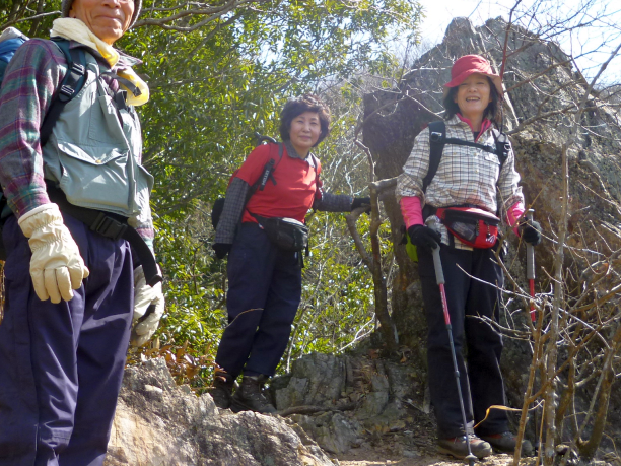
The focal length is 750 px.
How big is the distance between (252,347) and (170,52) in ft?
12.4

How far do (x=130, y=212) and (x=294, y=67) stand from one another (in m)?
6.46

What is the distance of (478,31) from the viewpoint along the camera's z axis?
6444 millimetres

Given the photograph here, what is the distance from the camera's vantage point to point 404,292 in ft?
20.5

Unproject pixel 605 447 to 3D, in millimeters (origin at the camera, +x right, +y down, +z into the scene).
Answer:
(1810, 1308, 4854)

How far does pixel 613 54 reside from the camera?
483 centimetres

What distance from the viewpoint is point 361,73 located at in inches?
303

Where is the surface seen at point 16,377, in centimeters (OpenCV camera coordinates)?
(-87, 42, 223)

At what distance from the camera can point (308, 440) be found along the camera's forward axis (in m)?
3.67

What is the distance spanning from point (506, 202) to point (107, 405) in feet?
10.3

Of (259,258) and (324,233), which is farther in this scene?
(324,233)

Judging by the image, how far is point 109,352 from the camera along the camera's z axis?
2.51m

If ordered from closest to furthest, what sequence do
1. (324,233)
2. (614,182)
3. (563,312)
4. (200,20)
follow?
(563,312)
(614,182)
(200,20)
(324,233)

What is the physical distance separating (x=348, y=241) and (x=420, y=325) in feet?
20.4

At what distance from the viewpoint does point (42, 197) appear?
88.7 inches

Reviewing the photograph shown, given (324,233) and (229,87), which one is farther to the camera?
(324,233)

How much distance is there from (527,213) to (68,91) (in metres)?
3.07

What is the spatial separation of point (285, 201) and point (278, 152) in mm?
334

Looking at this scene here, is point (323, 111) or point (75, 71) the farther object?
point (323, 111)

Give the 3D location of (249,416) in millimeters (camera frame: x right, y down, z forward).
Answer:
(-272, 802, 3378)

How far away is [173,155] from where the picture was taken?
7731mm

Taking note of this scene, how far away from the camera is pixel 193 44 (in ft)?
25.1

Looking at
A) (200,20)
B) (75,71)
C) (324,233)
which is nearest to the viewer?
(75,71)
